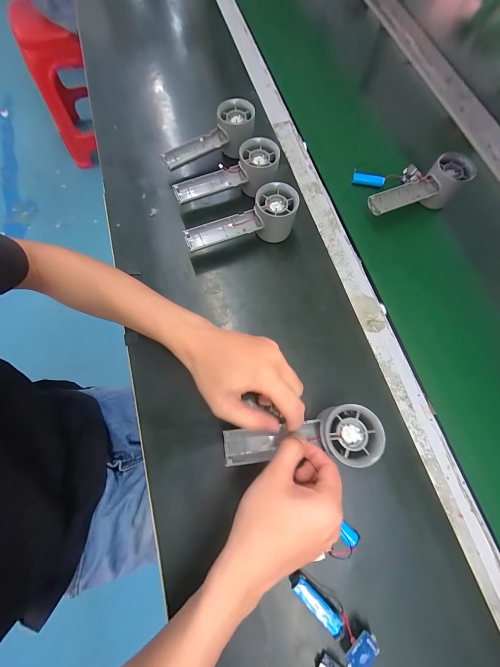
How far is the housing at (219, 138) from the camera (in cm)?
40.1
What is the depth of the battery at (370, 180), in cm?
42.7
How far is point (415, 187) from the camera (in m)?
0.369
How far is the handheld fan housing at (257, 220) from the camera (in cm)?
35.5
